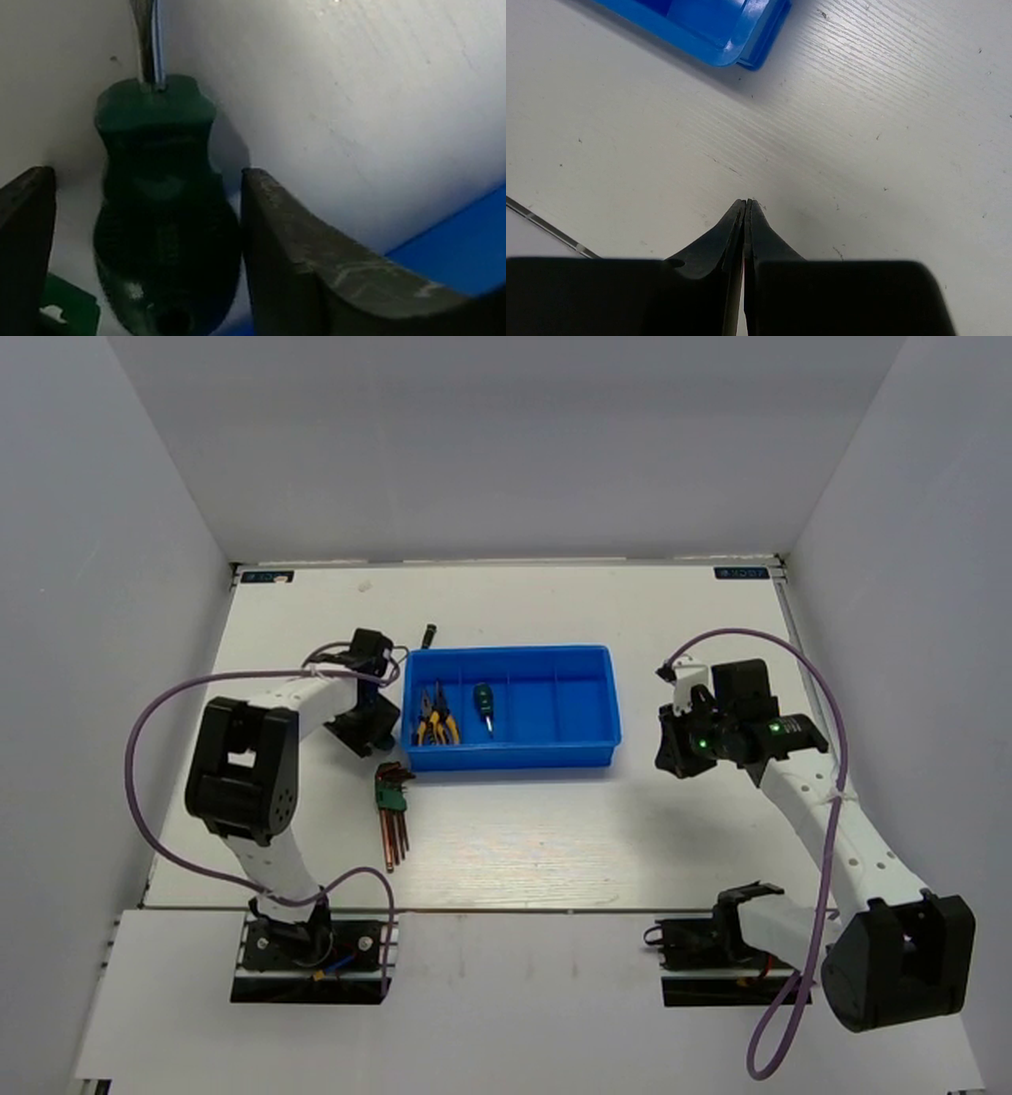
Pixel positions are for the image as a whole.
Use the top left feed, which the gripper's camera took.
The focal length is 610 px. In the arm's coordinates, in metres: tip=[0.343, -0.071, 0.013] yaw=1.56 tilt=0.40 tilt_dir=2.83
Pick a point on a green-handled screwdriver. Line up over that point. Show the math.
Green-handled screwdriver: pixel (164, 247)
Going straight down, the gripper lands at: (145, 181)
Error right in the picture ≈ 0.002 m
Error up in the picture ≈ 0.004 m
Picture right, in the arm's axes = (cos(yaw), sin(yaw)) = (cos(1.56), sin(1.56)) = (0.011, 1.000)
Picture up, in the arm's axes = (-sin(yaw), cos(yaw)) = (-1.000, 0.011)
Move = error right × picture right + error up × picture up = 0.002 × (0.011, 1.000) + 0.004 × (-1.000, 0.011) = (-0.004, 0.002) m
Goal = tip + move = (0.343, -0.071) + (-0.004, 0.002) = (0.339, -0.069) m
Length of the move = √((-0.004)² + 0.002²) = 0.004 m
Already lined up (within 0.02 m)? 0.004 < 0.02, so yes
